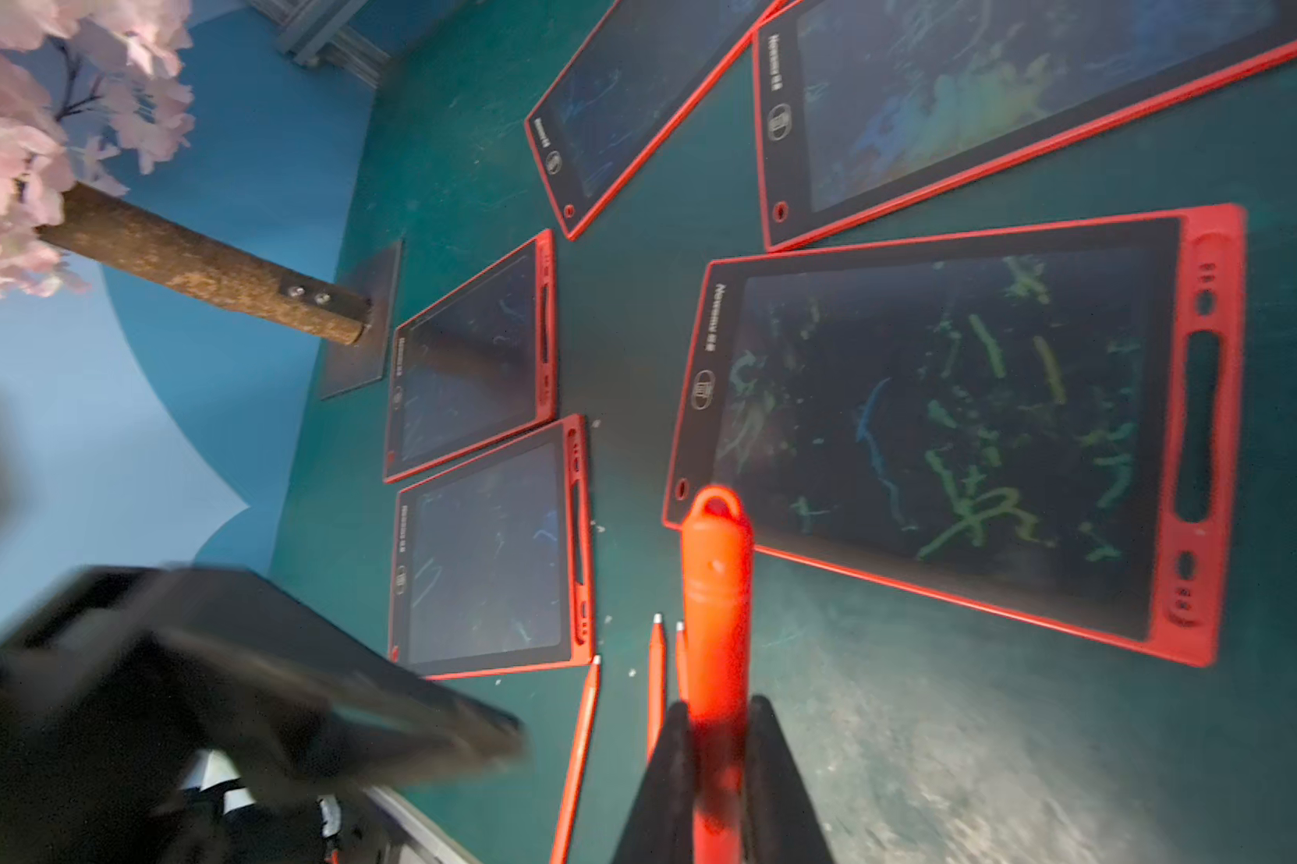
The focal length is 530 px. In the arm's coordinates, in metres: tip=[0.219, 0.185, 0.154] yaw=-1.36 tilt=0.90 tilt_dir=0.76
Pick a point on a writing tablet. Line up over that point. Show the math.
Writing tablet: at (955, 430)
Going straight down, the gripper lands at: (710, 738)
Gap right in the image ≈ 0.027 m
Gap up in the image ≈ 0.085 m
Image right, in the arm's axes = (cos(yaw), sin(yaw)) = (cos(-1.36), sin(-1.36)) = (0.209, -0.978)
Image up, in the arm's axes = (-sin(yaw), cos(yaw)) = (0.978, 0.209)
Move = gap right * image right + gap up * image up = 0.027 * (0.209, -0.978) + 0.085 * (0.978, 0.209) = (0.089, -0.009) m
New position = tip + move = (0.219, 0.185) + (0.089, -0.009) = (0.308, 0.176) m
Length of the move = sqrt(0.089^2 + (-0.009)^2) = 0.089 m
Lined up before moving (within 0.02 m)? 0.089 >= 0.02, so no
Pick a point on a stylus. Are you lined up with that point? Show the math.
Stylus: at (715, 583)
Going straight down, the gripper lands at: (710, 738)
Gap right in the image ≈ 0.012 m
Gap up in the image ≈ 0.025 m
Image right, in the arm's axes = (cos(yaw), sin(yaw)) = (cos(-1.36), sin(-1.36)) = (0.209, -0.978)
Image up, in the arm's axes = (-sin(yaw), cos(yaw)) = (0.978, 0.209)
Move = gap right * image right + gap up * image up = 0.012 * (0.209, -0.978) + 0.025 * (0.978, 0.209) = (0.027, -0.007) m
New position = tip + move = (0.219, 0.185) + (0.027, -0.007) = (0.246, 0.178) m
Length of the move = sqrt(0.027^2 + (-0.007)^2) = 0.028 m
Lined up (within 0.02 m)? 0.028 >= 0.02, so no
